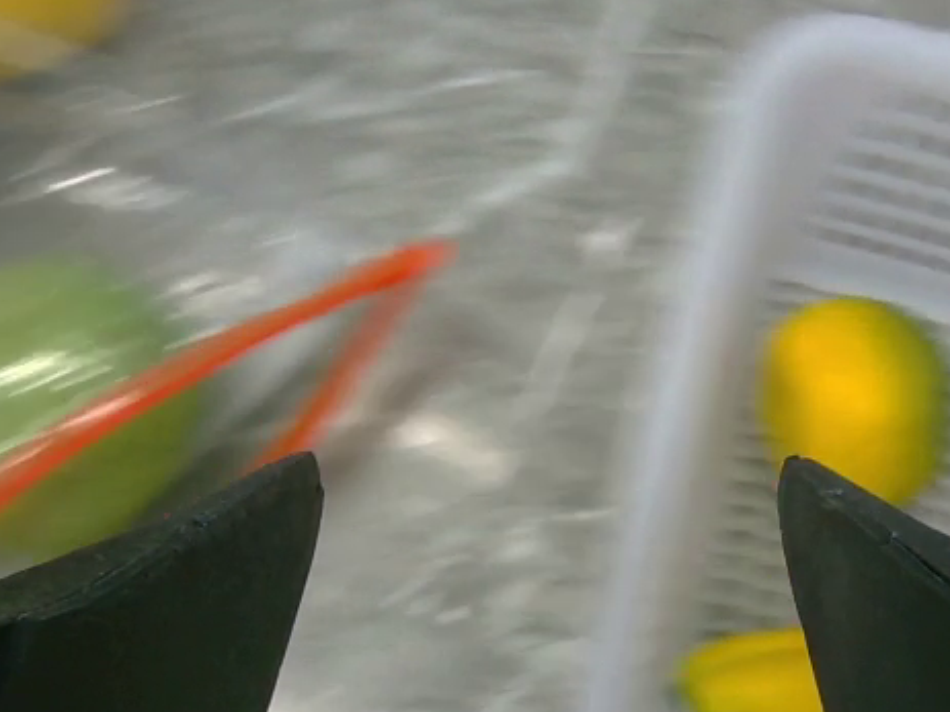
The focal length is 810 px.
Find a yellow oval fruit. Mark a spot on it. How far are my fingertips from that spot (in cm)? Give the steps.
Where the fingertips would meet: at (544, 477), depth ≈ 14.9 cm
Yellow oval fruit: at (856, 380), depth ≈ 26.9 cm
Ahead = object depth - fingertip depth = 26.9 - 14.9 = 12.0 cm
Right of the fingertips ≈ 10.0 cm
Down from the fingertips ≈ -1.7 cm
Distance = √(ahead² + right² + down²) = √(12.0² + 10.0² + (-1.7)²) = 15.7 cm
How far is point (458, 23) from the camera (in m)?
0.358
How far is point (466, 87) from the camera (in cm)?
35.1
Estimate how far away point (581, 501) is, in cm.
31.2
